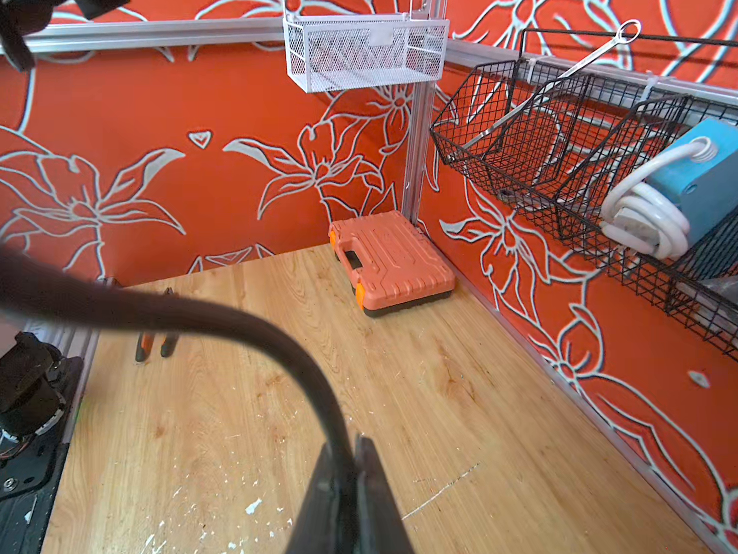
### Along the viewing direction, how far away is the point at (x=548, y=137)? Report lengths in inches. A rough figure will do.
20

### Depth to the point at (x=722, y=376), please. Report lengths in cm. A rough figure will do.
40

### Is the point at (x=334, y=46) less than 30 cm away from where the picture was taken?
No.

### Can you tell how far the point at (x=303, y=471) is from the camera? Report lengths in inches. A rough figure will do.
17

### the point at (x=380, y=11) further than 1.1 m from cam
No.

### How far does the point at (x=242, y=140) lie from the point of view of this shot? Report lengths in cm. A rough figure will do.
66

